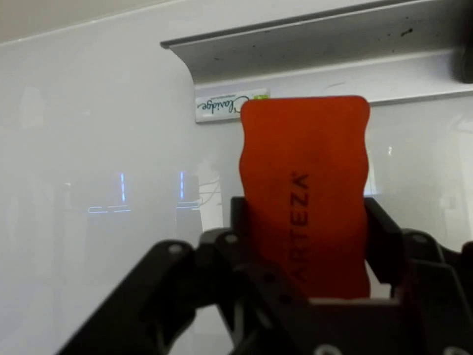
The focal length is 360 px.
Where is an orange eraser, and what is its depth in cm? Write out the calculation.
Pixel: (303, 164)
Opposite edges: (245, 197), (362, 197)
Size in the image = 362 - 245 = 117 px
Real size: about 4.8 cm
Distance from the camera = focal length * real size / size in the image = 360 * 4.8 / 117 = 14.8 cm
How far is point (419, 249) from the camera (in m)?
0.118
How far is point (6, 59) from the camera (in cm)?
30.0
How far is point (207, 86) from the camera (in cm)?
23.5
